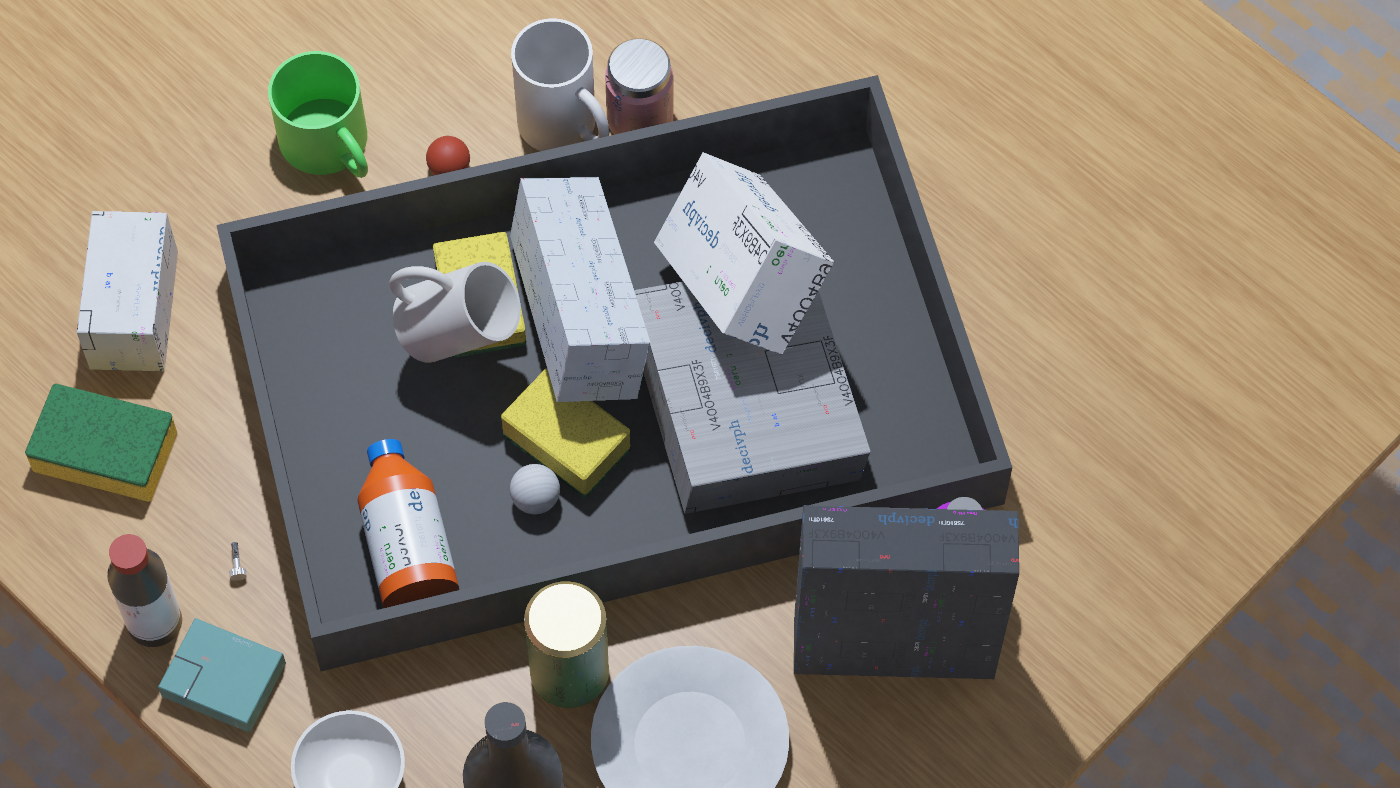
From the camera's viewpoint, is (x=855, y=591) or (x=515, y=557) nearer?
(x=855, y=591)

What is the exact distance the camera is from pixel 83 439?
274.2 centimetres

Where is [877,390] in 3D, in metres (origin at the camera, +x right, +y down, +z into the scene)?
(0.155, -0.003, 2.805)

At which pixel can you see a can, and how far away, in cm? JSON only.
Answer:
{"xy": [567, 644], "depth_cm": 256.9}

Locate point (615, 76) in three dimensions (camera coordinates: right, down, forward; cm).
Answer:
(-7.5, -28.1, 283.7)

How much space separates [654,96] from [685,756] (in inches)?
23.52

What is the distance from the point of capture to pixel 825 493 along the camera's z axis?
9.056 ft

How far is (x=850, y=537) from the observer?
2500 mm

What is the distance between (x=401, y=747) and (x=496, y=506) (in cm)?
24.1

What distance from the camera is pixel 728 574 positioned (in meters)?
2.729

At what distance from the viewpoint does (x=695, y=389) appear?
2.728 meters

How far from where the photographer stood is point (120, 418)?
108.30 inches

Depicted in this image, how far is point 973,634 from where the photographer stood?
260.0cm

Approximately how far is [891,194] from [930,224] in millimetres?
45

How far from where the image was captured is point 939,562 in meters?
2.491

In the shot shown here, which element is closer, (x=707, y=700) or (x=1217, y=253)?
(x=707, y=700)

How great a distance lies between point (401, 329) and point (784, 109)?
0.402 m

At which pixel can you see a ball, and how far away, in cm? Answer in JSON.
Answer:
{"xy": [447, 155], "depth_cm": 286.8}
